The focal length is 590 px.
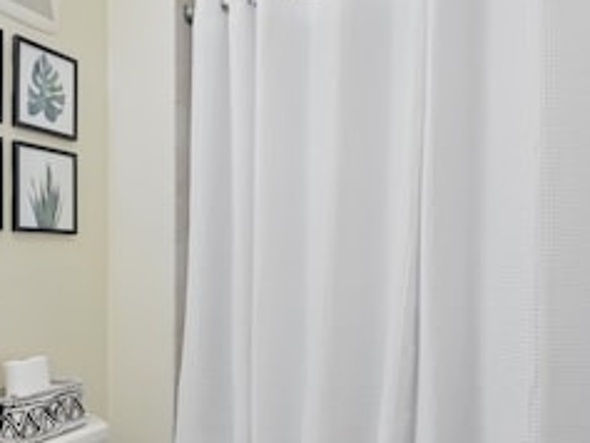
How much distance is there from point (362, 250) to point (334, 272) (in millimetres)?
93

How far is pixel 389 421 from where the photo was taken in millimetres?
1467

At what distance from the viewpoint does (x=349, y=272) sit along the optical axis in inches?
62.1

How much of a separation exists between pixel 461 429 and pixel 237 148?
0.89 metres

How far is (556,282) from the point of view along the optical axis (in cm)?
140

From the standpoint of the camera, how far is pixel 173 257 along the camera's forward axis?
175cm

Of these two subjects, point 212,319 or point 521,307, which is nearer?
point 521,307

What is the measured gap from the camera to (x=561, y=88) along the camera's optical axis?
1436mm

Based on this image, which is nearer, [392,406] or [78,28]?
[392,406]

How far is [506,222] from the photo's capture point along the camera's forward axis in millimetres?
1468

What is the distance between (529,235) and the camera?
1.42 meters

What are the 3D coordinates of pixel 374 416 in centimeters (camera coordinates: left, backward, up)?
(-17, -155, -49)

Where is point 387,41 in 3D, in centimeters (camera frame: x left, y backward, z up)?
(-18, -167, 44)

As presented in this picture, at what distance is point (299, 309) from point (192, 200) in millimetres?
443

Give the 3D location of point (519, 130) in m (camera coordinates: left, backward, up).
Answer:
(-0.42, -1.47, 0.18)

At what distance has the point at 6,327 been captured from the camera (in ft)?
4.63

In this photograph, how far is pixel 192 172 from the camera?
1770 millimetres

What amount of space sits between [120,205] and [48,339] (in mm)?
501

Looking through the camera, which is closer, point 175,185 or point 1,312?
point 1,312

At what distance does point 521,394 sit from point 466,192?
0.45m

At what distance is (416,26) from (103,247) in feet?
3.40
